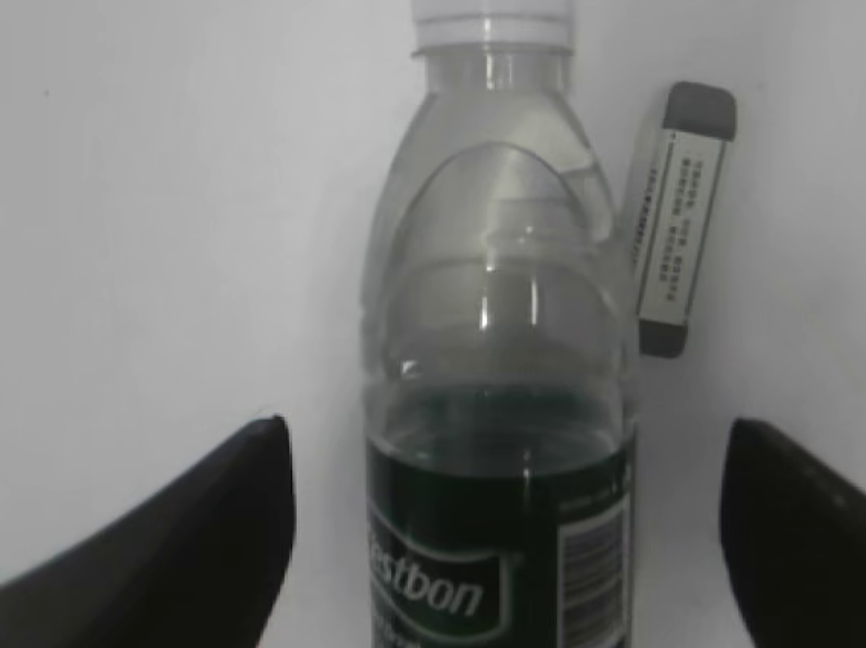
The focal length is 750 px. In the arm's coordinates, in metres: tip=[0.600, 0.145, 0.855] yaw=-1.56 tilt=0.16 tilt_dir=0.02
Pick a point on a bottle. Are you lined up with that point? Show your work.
Bottle: pixel (498, 321)
Spot straight below the gripper: (502, 437)
Offset right in the image ≈ -0.001 m
Offset up in the image ≈ 0.021 m
Image right, in the arm's axes = (cos(yaw), sin(yaw)) = (cos(-1.56), sin(-1.56)) = (0.011, -1.000)
Image up, in the arm's axes = (-sin(yaw), cos(yaw)) = (1.000, 0.011)
Move = offset right · image right + offset up · image up = -0.001 · (0.011, -1.000) + 0.021 · (1.000, 0.011) = (0.021, 0.001) m
Goal = tip + move = (0.600, 0.145) + (0.021, 0.001) = (0.621, 0.146) m
Distance to move = √(0.021² + 0.001²) = 0.021 m
Lined up (within 0.02 m)? 0.021 ≥ 0.02, so no
